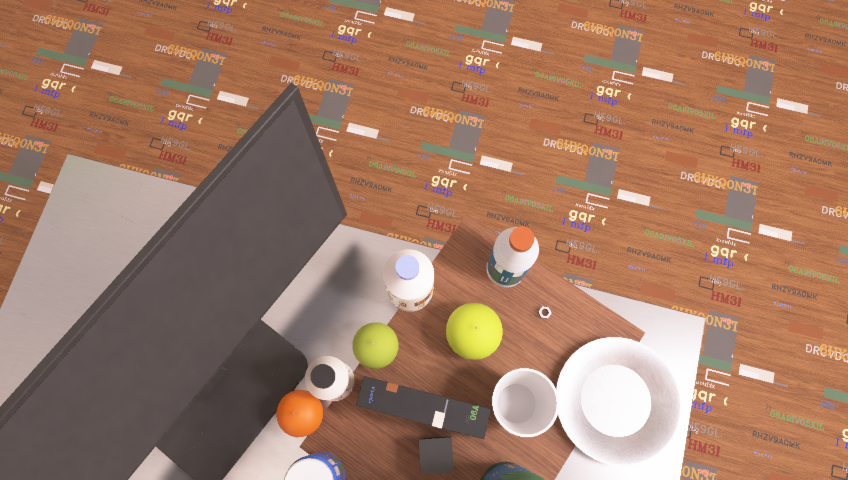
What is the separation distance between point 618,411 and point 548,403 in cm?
12.0

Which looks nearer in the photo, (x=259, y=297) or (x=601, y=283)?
(x=259, y=297)

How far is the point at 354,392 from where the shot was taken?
929 millimetres

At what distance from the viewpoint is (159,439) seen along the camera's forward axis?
831 mm

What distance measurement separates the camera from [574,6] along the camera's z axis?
6.045 ft

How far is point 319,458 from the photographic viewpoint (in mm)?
812

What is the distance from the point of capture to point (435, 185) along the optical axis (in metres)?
1.71

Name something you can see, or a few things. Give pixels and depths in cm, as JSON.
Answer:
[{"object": "monitor", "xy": [186, 324], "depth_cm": 67.4}, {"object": "bottle", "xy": [512, 256], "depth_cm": 83.4}]

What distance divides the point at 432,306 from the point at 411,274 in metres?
0.15

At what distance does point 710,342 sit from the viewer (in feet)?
5.25

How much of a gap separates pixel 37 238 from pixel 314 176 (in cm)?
53.8

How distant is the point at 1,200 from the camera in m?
1.70

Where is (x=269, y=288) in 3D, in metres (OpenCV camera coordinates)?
(-0.194, 0.061, 0.827)

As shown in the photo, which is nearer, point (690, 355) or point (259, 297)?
point (259, 297)

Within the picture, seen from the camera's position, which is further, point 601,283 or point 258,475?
point 601,283

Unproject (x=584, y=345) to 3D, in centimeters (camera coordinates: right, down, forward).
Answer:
(22.6, 14.9, 92.7)

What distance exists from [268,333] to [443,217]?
0.81 metres

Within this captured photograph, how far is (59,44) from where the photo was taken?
1.81m
